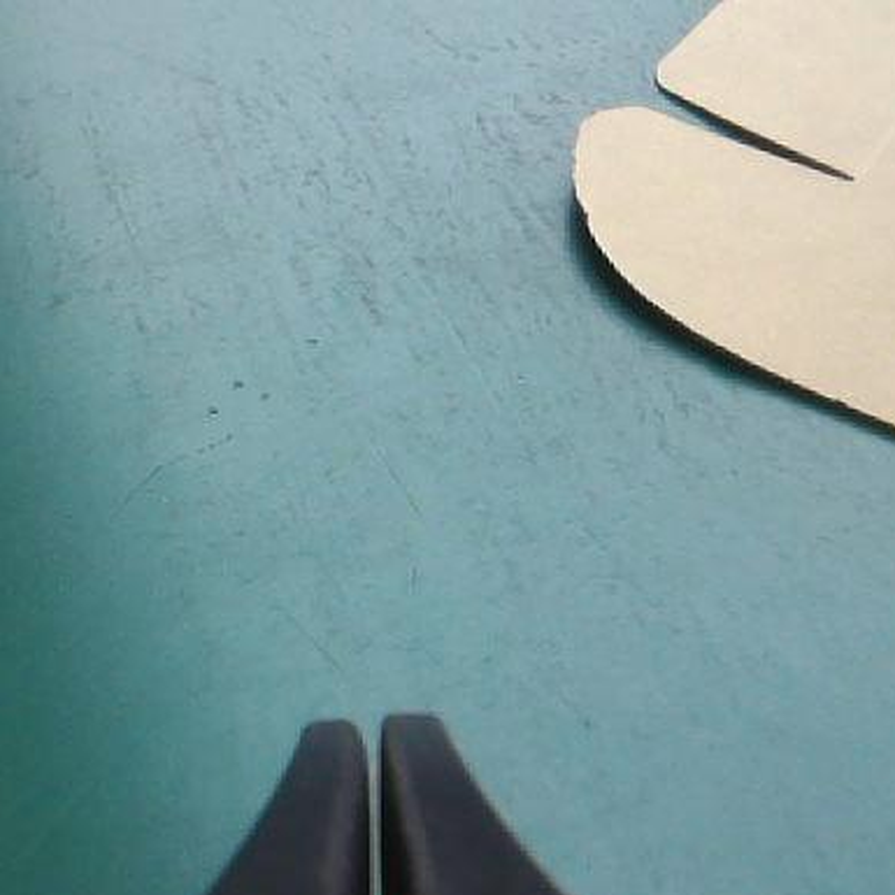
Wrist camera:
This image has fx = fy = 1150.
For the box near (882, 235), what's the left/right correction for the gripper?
right: 0.182 metres
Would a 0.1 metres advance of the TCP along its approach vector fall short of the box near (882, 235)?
yep
